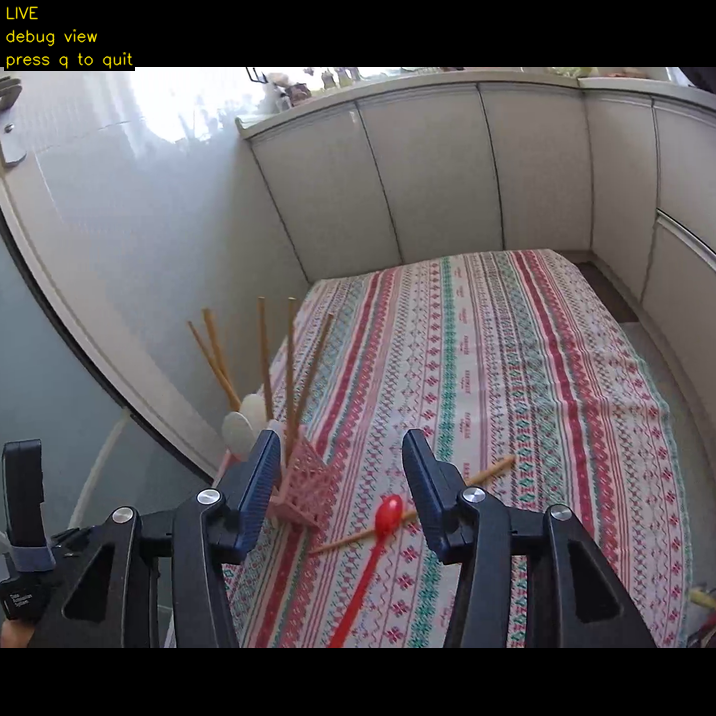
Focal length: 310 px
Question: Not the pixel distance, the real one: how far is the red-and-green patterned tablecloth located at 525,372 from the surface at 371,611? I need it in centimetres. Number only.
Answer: 34

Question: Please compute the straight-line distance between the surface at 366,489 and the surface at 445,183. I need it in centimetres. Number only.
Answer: 97

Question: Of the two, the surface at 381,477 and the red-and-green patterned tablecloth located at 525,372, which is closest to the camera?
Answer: surface at 381,477

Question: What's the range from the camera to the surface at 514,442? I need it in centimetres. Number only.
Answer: 30

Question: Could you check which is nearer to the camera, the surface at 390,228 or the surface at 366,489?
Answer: surface at 366,489

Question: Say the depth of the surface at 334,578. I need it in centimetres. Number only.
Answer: 25

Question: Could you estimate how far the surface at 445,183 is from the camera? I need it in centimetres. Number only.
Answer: 88

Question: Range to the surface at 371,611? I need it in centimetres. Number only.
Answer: 21

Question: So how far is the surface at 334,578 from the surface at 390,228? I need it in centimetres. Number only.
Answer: 106

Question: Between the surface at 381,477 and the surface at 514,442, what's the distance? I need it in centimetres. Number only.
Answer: 16

